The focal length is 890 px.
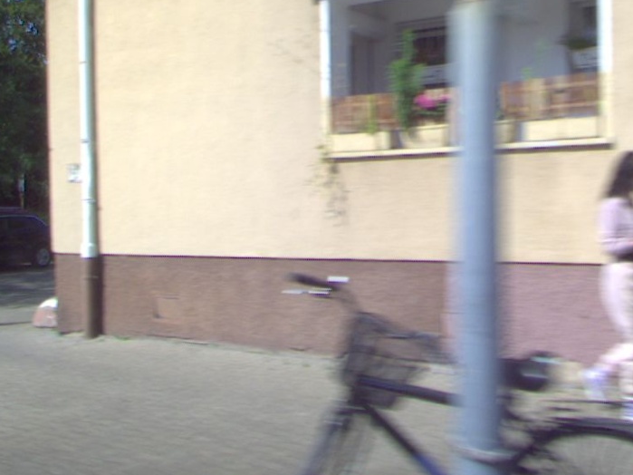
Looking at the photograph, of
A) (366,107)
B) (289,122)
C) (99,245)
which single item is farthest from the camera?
(99,245)

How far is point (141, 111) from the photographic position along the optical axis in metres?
9.21

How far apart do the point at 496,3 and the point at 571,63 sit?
5162 millimetres

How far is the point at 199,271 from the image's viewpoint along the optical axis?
8820mm

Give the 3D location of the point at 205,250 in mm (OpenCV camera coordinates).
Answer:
(-1062, 114, 8734)

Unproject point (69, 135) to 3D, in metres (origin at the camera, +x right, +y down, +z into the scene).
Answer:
(-2.66, -1.06, 9.84)

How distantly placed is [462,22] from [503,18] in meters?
0.18

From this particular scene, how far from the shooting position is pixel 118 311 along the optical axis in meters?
9.51

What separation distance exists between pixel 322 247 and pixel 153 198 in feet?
7.12

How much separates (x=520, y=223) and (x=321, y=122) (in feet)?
6.75

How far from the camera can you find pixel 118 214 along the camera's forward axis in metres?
9.47

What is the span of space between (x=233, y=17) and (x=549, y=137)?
3392 mm

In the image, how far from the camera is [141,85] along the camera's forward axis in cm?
917

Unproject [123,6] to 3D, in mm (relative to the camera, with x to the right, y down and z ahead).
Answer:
(-1973, -2291, 9311)

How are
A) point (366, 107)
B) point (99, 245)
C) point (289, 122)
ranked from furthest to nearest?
point (99, 245) → point (289, 122) → point (366, 107)

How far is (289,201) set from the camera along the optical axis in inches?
319

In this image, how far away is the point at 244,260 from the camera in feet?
27.8

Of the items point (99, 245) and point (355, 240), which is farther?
point (99, 245)

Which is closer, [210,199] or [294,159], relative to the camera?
[294,159]

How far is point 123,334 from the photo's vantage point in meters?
9.42

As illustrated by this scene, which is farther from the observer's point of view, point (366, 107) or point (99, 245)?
point (99, 245)

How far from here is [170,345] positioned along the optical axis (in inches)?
346

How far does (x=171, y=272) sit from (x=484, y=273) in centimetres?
647
